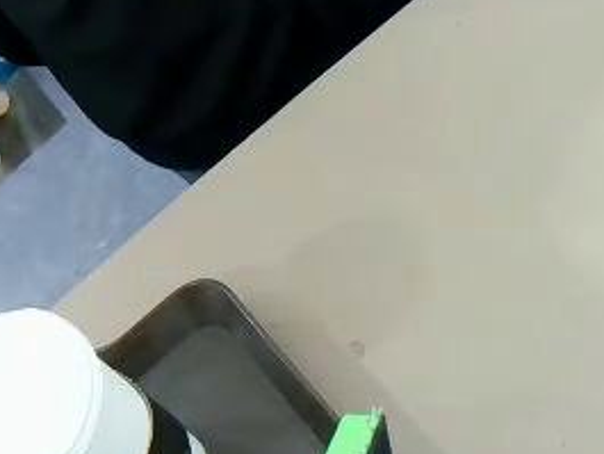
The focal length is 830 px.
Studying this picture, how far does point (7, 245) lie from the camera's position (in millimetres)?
1865

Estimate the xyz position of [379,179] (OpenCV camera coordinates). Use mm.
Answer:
(53, -33, 567)

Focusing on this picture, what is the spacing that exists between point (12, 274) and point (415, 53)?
4.732 feet

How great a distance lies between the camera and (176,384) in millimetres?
540

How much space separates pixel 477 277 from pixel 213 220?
0.196m

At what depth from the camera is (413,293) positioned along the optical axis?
521 mm

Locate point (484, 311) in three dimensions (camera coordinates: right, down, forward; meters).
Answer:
(0.111, 0.053, 0.499)

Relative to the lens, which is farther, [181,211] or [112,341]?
[181,211]

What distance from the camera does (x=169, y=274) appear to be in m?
0.584

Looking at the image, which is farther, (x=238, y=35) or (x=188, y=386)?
(x=238, y=35)

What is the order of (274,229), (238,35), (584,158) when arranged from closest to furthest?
1. (584,158)
2. (274,229)
3. (238,35)

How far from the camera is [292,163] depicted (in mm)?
596

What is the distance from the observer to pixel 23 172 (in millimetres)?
1951

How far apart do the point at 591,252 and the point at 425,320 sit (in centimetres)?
11.3

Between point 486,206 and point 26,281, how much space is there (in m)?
1.474

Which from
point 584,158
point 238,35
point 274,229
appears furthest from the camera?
point 238,35

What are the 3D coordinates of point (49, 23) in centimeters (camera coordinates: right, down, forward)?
(-19.3, -14.9, 59.2)

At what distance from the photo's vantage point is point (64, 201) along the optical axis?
6.124 feet

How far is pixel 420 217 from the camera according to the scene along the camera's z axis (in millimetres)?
543

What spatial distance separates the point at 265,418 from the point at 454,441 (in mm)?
119

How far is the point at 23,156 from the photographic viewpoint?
1976 millimetres

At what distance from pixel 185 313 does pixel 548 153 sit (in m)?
0.264

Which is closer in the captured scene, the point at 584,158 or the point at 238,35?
the point at 584,158
